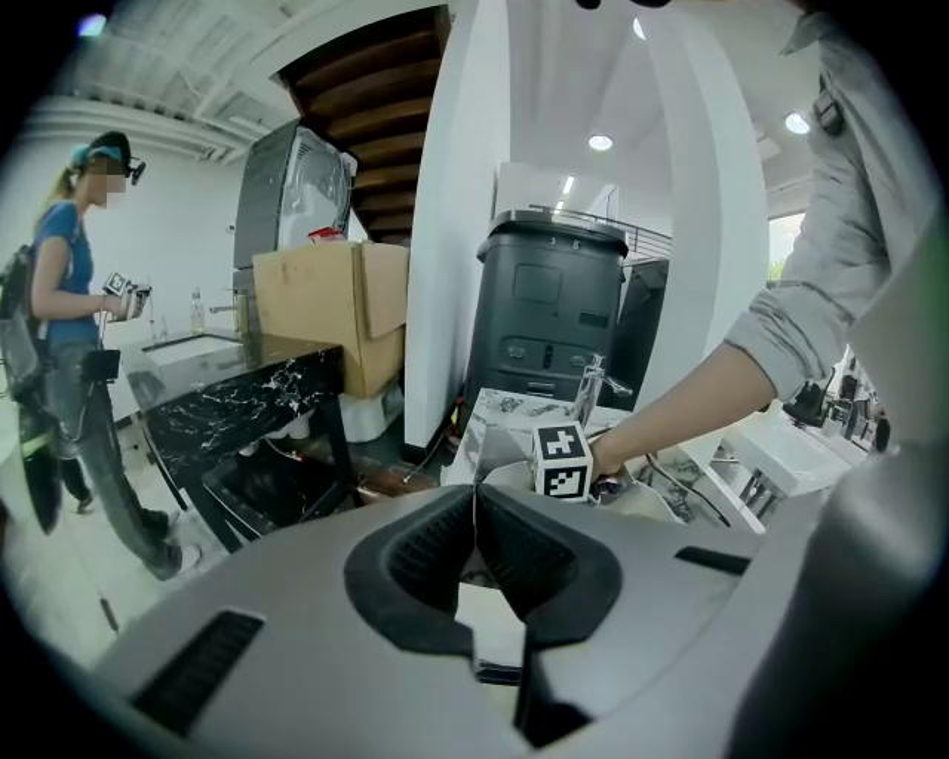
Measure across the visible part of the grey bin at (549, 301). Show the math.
Physical size ~ 54.0 cm
Edge pixels: (476, 314), (614, 327)
Size in pixels = sqrt((614 - 476)**2 + (327 - 314)**2) = 139 px
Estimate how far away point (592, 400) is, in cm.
43.6
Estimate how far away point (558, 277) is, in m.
0.735
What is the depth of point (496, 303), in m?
0.812
